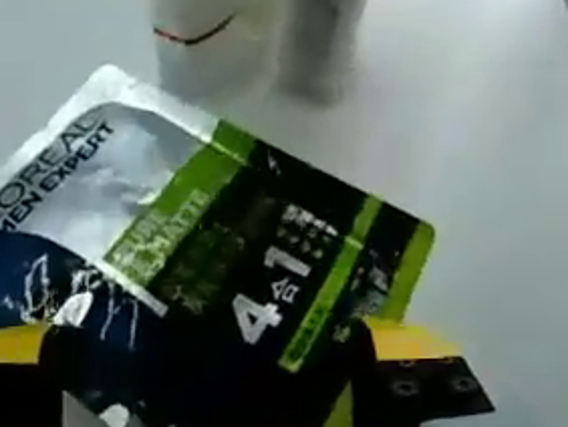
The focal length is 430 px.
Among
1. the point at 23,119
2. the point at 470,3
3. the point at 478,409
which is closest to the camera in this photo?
the point at 478,409

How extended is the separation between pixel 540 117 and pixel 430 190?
0.350 feet

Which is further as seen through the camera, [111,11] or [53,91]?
[111,11]

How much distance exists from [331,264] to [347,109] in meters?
0.078

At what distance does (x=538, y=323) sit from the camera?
14.6 cm

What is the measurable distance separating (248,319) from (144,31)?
15.7cm

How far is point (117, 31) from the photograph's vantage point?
195 mm

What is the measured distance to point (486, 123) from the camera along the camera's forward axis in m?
0.199

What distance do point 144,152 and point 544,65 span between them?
26.4cm

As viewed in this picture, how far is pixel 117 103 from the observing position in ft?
0.550

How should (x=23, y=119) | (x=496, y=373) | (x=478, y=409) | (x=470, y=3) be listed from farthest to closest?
(x=470, y=3)
(x=23, y=119)
(x=496, y=373)
(x=478, y=409)

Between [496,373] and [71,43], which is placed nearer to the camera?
[496,373]

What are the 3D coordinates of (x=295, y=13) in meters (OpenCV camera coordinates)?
(0.006, -0.073, 0.146)

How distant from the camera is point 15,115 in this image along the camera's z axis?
6.20 inches

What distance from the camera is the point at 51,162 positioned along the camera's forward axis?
0.482ft

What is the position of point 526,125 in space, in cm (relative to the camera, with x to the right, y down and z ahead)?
(13.6, -4.1, 20.5)

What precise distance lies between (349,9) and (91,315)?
0.443 ft

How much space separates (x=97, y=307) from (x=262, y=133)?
0.309 ft

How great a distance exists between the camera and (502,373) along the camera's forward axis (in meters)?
0.135

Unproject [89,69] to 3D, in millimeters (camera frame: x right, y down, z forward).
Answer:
(-91, -67, 178)

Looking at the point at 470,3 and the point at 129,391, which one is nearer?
the point at 129,391

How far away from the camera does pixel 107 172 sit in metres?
0.148

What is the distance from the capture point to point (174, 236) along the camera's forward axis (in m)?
0.138
